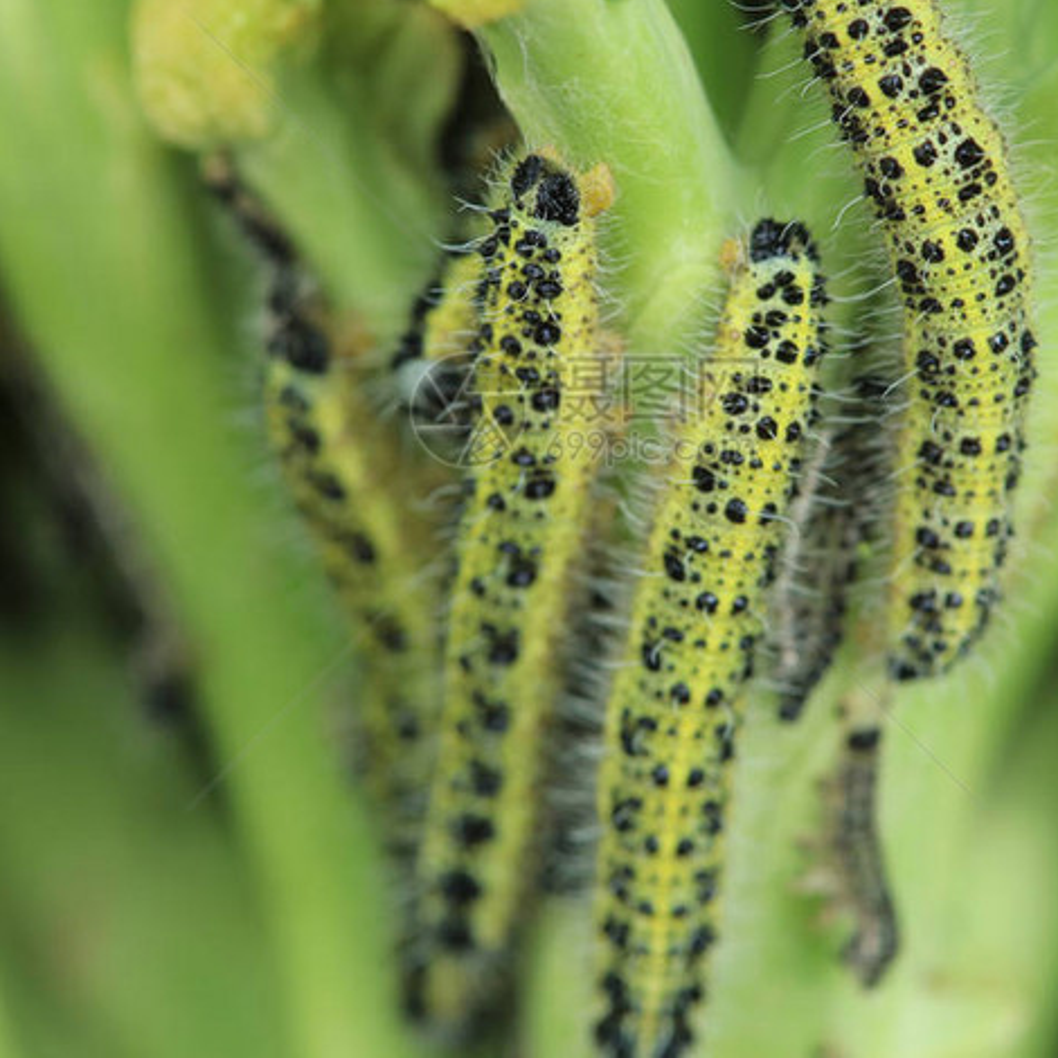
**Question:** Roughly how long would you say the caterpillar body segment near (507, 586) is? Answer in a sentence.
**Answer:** The physical length of the caterpillar body segment near (507, 586) comes to roughly 3.4 cm.

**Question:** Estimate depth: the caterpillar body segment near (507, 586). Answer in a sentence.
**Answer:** The distance between the camera and the caterpillar body segment near (507, 586) comes out to 9.9 cm.

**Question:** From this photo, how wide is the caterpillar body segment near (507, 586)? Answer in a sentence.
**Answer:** The real width of the caterpillar body segment near (507, 586) is roughly 0.5 cm.

